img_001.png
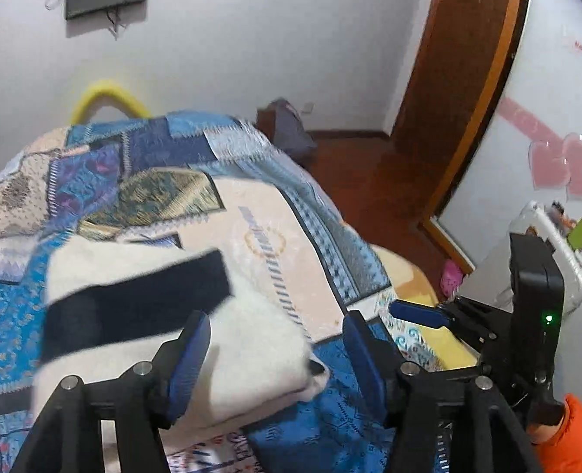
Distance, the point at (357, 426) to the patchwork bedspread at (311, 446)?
5.5 centimetres.

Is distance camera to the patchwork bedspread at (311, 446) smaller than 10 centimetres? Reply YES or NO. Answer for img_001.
NO.

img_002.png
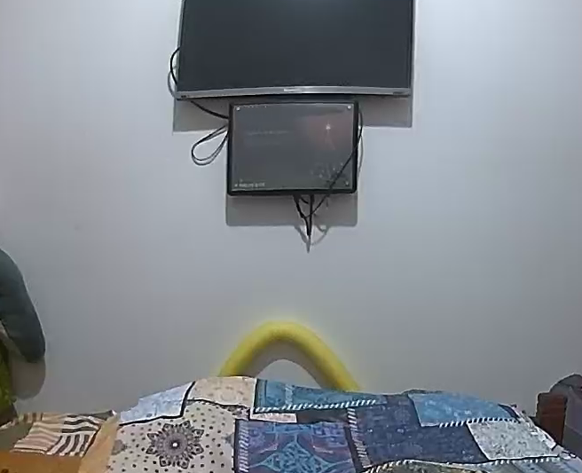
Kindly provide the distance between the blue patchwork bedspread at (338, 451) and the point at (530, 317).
118.6 centimetres.

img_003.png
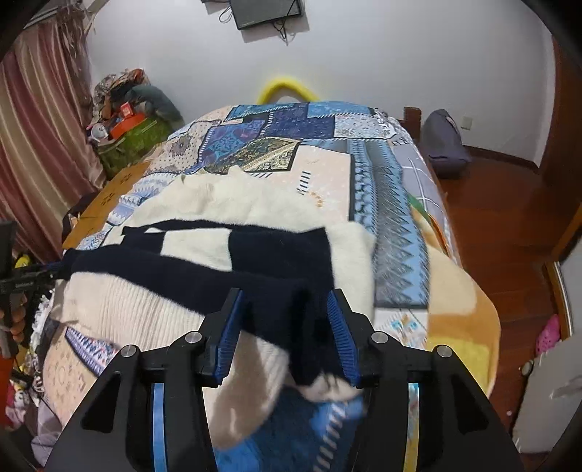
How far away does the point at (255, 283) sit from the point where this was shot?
14.5 centimetres.

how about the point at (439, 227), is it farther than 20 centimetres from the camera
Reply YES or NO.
YES.

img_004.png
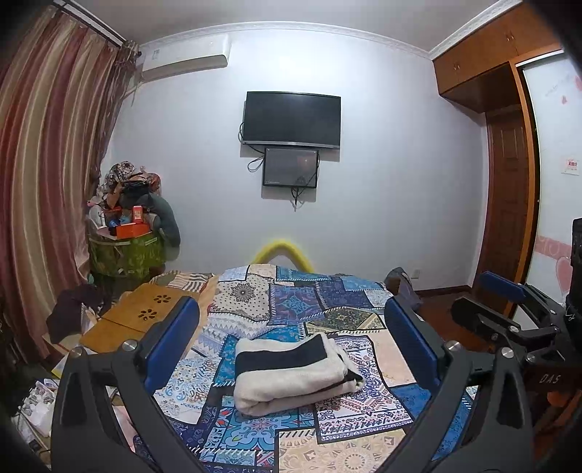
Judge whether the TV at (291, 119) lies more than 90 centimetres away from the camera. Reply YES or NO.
YES.

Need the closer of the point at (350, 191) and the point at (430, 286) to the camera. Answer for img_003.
The point at (430, 286).

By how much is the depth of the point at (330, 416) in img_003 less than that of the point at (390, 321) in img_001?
17.7 centimetres.

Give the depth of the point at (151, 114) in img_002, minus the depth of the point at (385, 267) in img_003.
154.6 centimetres.

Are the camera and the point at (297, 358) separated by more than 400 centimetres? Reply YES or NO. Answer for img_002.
NO.

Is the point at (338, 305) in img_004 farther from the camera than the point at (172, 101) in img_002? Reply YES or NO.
NO.

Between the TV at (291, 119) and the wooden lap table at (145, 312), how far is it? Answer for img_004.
151.6 centimetres.

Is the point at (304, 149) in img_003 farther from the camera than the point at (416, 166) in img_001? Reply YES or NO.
NO.

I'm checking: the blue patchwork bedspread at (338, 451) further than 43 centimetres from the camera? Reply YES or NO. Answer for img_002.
YES.

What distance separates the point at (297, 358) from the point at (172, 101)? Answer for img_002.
94.7 centimetres.

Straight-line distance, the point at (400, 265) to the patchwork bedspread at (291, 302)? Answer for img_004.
143.7 centimetres.

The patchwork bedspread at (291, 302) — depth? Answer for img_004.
82.3 centimetres.

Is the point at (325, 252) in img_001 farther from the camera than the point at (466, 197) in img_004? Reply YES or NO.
NO.

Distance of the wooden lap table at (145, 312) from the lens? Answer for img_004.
68.0 centimetres.

